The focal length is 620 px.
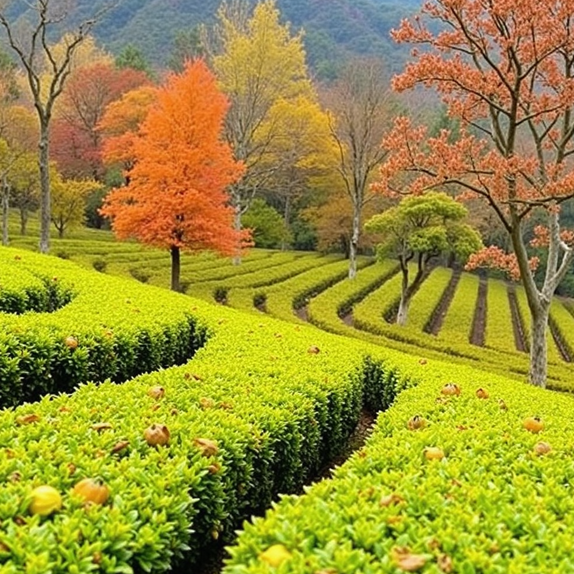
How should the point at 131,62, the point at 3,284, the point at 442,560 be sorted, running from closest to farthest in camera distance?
the point at 442,560, the point at 3,284, the point at 131,62

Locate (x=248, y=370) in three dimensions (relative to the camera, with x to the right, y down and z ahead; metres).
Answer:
(-0.38, 0.82, 6.05)

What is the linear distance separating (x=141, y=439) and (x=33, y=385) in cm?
296

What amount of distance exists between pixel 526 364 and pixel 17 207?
36.3 m

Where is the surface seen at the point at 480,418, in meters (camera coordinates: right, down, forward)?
(1.58, 1.07, 5.02)

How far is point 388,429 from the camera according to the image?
15.7ft

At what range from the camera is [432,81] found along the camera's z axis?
11867 millimetres

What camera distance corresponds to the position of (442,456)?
12.1 ft

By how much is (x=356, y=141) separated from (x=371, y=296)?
8.87 m

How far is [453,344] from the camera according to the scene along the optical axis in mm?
20091

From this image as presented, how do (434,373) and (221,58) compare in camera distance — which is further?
(221,58)

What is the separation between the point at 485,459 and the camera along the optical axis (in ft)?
12.1

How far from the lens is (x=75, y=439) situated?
11.5 ft

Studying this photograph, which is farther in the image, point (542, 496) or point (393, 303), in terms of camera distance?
point (393, 303)

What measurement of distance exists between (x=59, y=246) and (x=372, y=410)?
21872 millimetres

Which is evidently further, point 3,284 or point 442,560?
point 3,284

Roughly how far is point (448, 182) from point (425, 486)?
32.0 ft

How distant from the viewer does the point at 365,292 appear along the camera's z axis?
28.9 meters

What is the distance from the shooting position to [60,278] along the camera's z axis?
10.8m

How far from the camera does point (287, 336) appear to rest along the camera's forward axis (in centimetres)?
901

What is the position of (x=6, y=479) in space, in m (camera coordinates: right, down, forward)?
(-1.35, 0.93, 2.97)

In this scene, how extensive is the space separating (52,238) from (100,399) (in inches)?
1154

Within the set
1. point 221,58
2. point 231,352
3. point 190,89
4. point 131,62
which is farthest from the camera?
point 131,62
